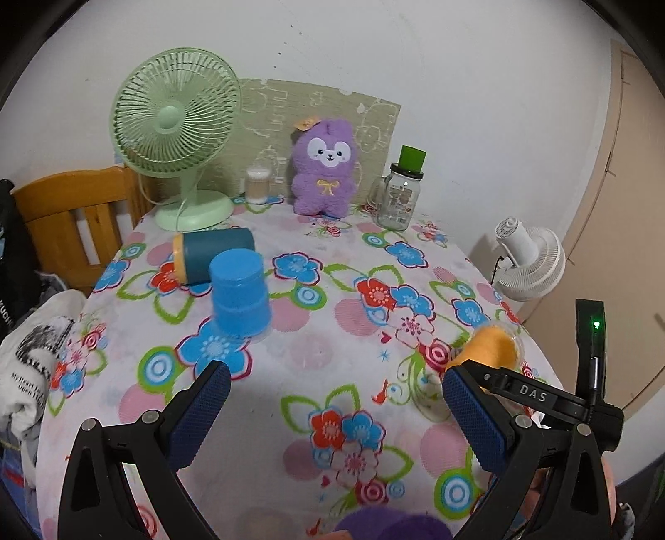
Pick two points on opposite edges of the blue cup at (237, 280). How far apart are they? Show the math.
Real size ≈ 9.2 cm
Edge pixels: (233, 248), (245, 337)
Size in the image = sqrt((245 - 233)^2 + (337 - 248)^2) = 90 px
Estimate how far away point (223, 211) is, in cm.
45.4
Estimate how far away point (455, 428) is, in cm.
21.9
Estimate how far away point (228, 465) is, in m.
0.159
